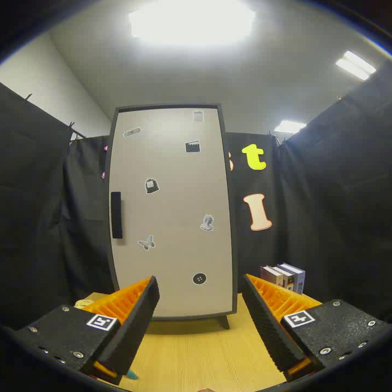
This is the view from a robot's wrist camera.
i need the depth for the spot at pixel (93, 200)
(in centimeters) 107.9 cm.
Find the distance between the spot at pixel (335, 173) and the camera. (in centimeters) 102.2 cm.
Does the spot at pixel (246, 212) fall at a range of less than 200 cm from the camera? Yep.
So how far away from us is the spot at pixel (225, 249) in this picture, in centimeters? 46.7 cm.
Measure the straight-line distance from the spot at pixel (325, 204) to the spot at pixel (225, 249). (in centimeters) 109.1 cm.
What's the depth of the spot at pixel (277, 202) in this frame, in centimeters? 151.7 cm.
